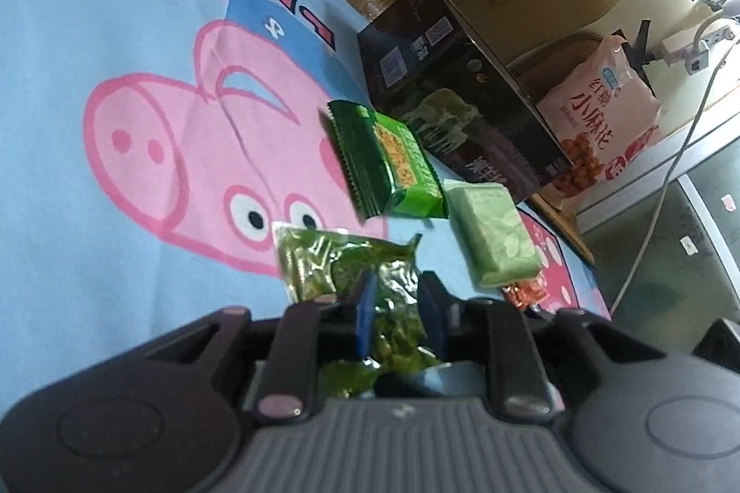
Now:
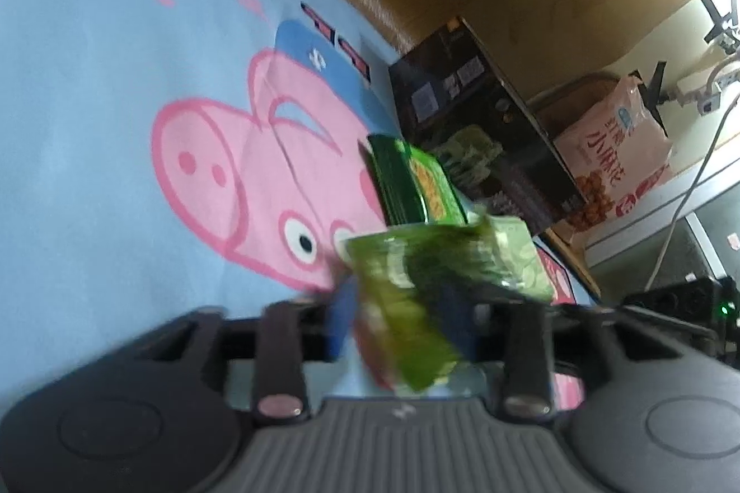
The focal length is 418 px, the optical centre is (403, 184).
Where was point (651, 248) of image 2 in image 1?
[644, 212]
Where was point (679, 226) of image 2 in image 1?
[672, 189]
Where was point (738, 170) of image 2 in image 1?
[729, 130]
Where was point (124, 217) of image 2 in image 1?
[52, 202]
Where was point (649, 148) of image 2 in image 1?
[636, 108]
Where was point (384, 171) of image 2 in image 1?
[347, 139]
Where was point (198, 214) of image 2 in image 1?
[133, 194]
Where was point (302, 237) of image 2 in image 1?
[252, 213]
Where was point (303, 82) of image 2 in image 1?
[256, 52]
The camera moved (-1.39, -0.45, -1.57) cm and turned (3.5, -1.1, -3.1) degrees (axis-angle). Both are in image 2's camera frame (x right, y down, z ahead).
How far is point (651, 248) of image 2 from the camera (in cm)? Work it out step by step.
In image 1: (644, 212)
Lens distortion: too large to triangulate
Estimated depth ≈ 72.9 cm
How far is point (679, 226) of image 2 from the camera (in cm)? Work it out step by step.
In image 1: (672, 189)
Lens distortion: too large to triangulate
Estimated depth ≈ 70.8 cm
